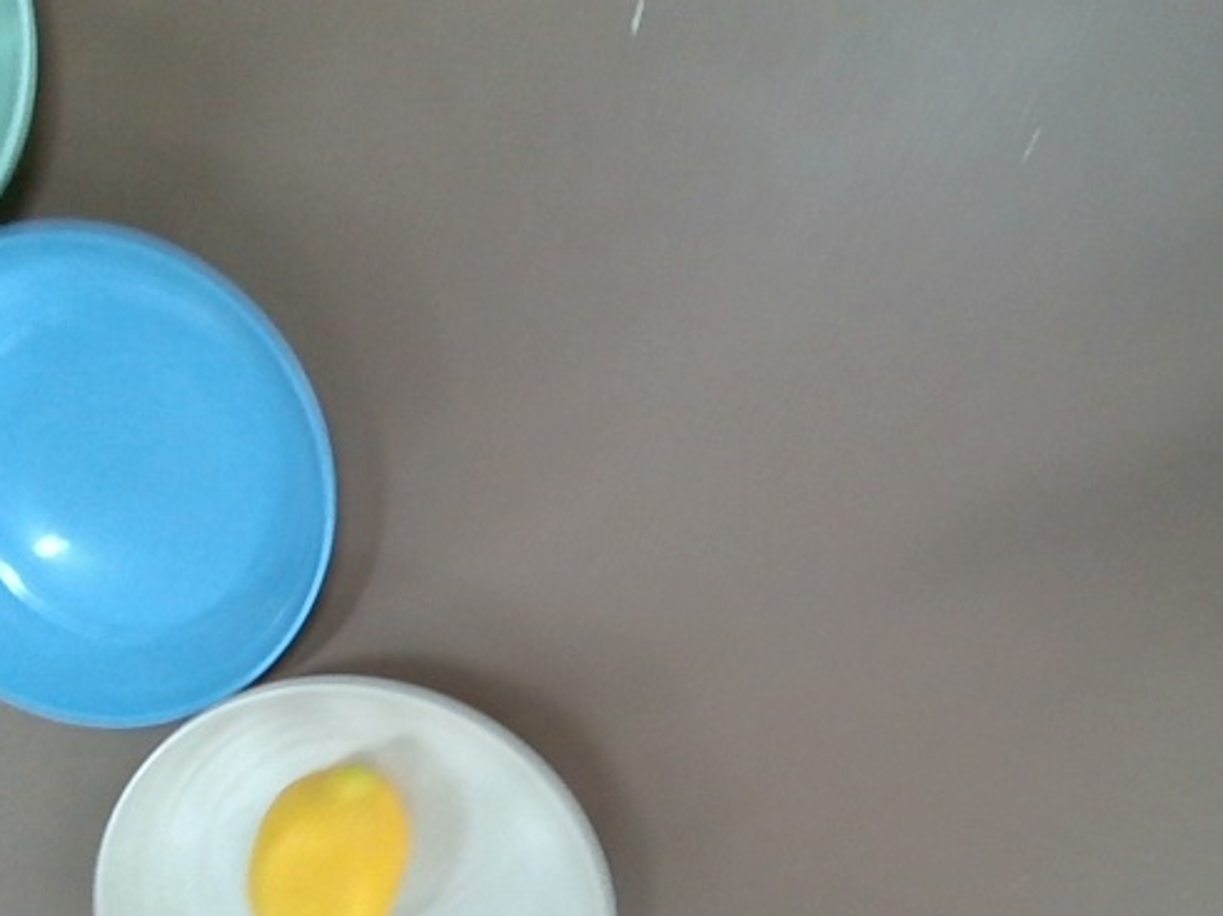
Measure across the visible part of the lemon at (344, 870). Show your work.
Actual span ~ 5.9 cm
Endpoints: (256, 845), (400, 886)
Apparent span = sqrt((400 - 256)**2 + (886 - 845)**2) = 150 px
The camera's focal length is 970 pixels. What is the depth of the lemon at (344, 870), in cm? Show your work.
Distance = focal length * actual span / apparent span = 970 * 5.9 / 150 = 38.2 cm
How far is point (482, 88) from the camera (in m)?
0.369
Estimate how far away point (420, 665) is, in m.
0.417
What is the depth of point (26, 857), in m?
0.442
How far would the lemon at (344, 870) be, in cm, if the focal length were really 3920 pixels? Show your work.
Distance = focal length * actual span / apparent span = 3920 * 5.9 / 150 = 154.2 cm
